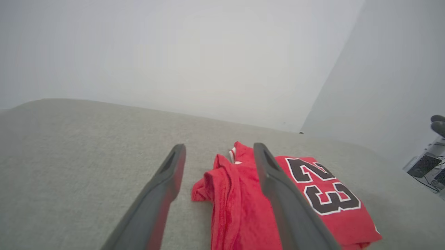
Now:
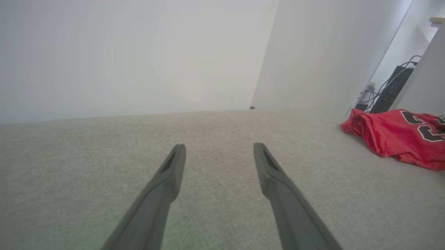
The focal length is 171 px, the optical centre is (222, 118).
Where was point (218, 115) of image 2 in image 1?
[268, 129]
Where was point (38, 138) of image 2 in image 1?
[176, 118]
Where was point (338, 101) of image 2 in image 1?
[398, 148]
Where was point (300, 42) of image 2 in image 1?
[358, 84]
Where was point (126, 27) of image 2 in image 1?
[221, 62]
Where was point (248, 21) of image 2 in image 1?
[308, 64]
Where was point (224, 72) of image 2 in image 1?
[281, 99]
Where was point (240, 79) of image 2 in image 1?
[294, 107]
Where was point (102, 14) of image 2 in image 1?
[210, 53]
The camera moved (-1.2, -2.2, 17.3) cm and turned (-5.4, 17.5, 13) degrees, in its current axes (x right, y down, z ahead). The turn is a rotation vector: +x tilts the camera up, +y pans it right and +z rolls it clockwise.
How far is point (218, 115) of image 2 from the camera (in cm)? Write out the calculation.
Same point in image 1: (268, 129)
Lens distortion: small
Without the rotation = (268, 129) rotated by (5.4, -17.5, -13) degrees = (215, 108)
Shift in y = 108 − 115 = -7 px, too small to triangulate
Estimated depth ≈ 32.1 cm
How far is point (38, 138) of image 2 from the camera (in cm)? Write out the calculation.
Same point in image 1: (176, 118)
Lens distortion: too large to triangulate
Estimated depth ≈ 19.5 cm
